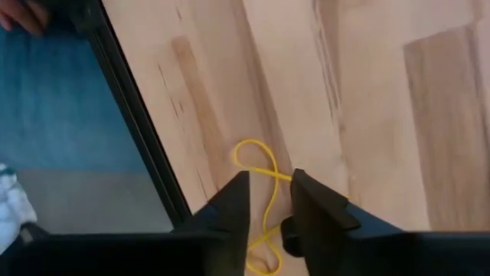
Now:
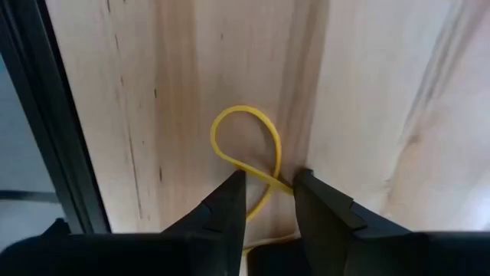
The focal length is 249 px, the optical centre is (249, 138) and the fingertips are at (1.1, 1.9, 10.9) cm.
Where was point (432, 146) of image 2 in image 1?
[354, 130]
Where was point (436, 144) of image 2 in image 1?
[355, 128]
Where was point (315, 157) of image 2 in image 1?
[293, 154]
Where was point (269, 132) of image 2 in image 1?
[264, 148]
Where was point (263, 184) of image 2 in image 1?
[271, 177]
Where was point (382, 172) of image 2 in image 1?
[335, 151]
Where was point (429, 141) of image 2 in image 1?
[351, 129]
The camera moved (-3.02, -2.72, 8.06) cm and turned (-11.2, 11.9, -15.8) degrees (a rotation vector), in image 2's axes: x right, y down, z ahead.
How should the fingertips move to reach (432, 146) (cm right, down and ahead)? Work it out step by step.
In image 1: (354, 130)
Lens distortion: small
Without the rotation = (354, 130) rotated by (11.2, -11.9, 15.8) degrees = (304, 104)
Shift in x = 304 - 432 = -128 px
Pixels from centre = 304 - 249 = 55 px
Depth = (focal length · move right - pixels from centre · move ahead) / shift = (249 · (-3.02) - 55 · 8.06) / (-128) = (-751.98 - 443.3) / (-128) = -1195.28 / (-128) = 9.3 cm
Right of the camera = (x - centre x) · depth / focal length = (432 - 249) · 9.3 / 249 = 6.8 cm
Down from the camera = (y - centre y) · depth / focal length = (146 - 138) · 9.3 / 249 = 0.3 cm
From the fingertips = (right, down, depth) - fingertips = (6.8, 0.3, 9.3) - (1.1, 1.9, 10.9) = (5.7, -1.6, -1.6) cm
Would the fingertips close on that exact spot? no
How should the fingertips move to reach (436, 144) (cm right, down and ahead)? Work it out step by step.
In image 1: (355, 128)
Lens distortion: small
Without the rotation = (355, 128) rotated by (11.2, -11.9, 15.8) degrees = (305, 102)
Shift in x = 305 - 436 = -131 px
Pixels from centre = 305 - 249 = 56 px
Depth = (focal length · move right - pixels from centre · move ahead) / shift = (249 · (-3.02) - 56 · 8.06) / (-131) = (-751.98 - 451.36) / (-131) = -1203.34 / (-131) = 9.2 cm
Right of the camera = (x - centre x) · depth / focal length = (436 - 249) · 9.2 / 249 = 6.9 cm
Down from the camera = (y - centre y) · depth / focal length = (144 - 138) · 9.2 / 249 = 0.2 cm
From the fingertips = (right, down, depth) - fingertips = (6.9, 0.2, 9.2) - (1.1, 1.9, 10.9) = (5.8, -1.7, -1.7) cm
Would the fingertips close on that exact spot? no
